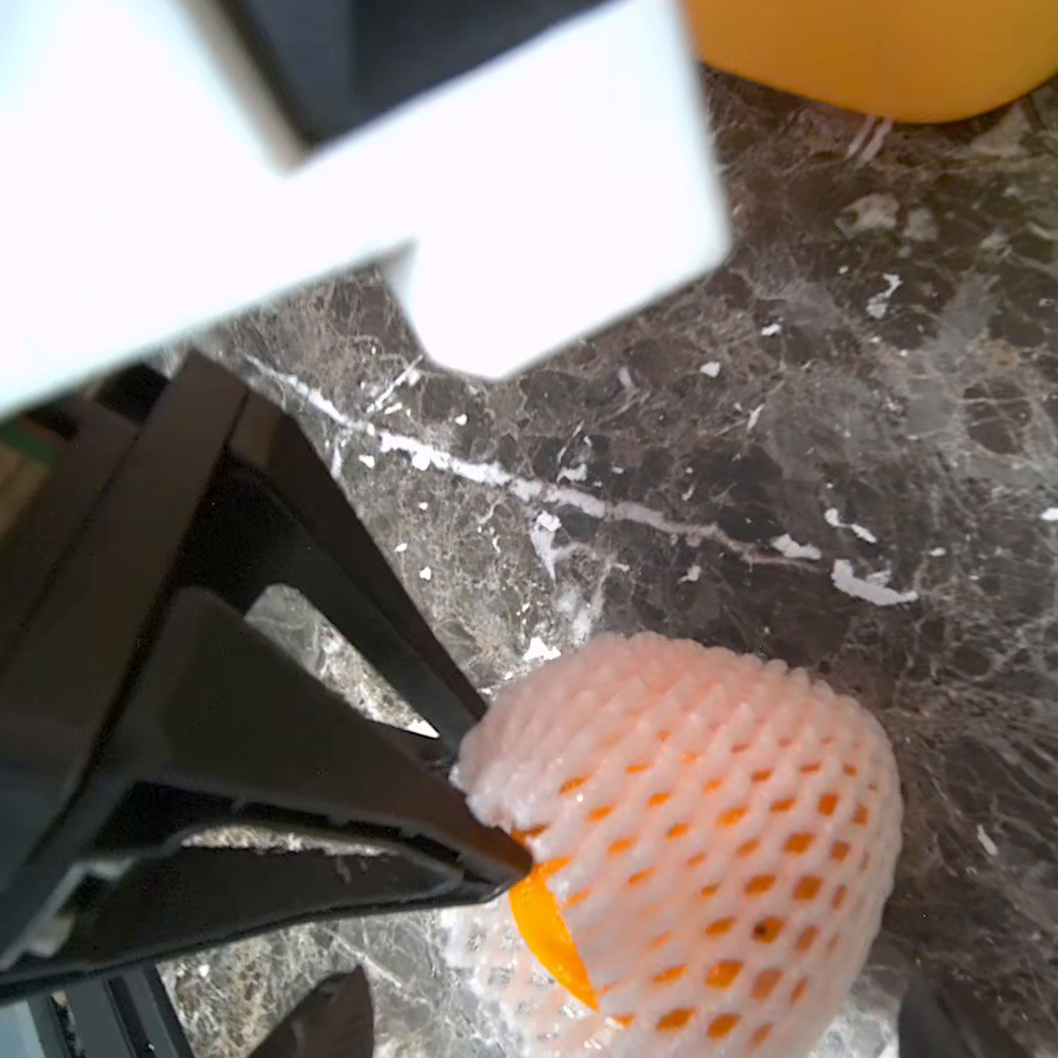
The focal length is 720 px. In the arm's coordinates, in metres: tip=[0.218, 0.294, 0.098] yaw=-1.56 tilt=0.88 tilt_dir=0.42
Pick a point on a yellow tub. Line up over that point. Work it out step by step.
Yellow tub: pixel (882, 28)
Spot straight below the gripper: (676, 989)
Offset right in the image ≈ 0.046 m
Offset up in the image ≈ 0.193 m
Image right, in the arm's axes = (cos(yaw), sin(yaw)) = (cos(-1.56), sin(-1.56)) = (0.011, -1.000)
Image up, in the arm's axes = (-sin(yaw), cos(yaw)) = (1.000, 0.011)
Move = offset right × image right + offset up × image up = 0.046 × (0.011, -1.000) + 0.193 × (1.000, 0.011) = (0.194, -0.044) m
New position = tip + move = (0.218, 0.294) + (0.194, -0.044) = (0.412, 0.250) m
Length of the move = √(0.194² + (-0.044)²) = 0.199 m
Lined up before the move (within 0.02 m)? 0.199 ≥ 0.02, so no
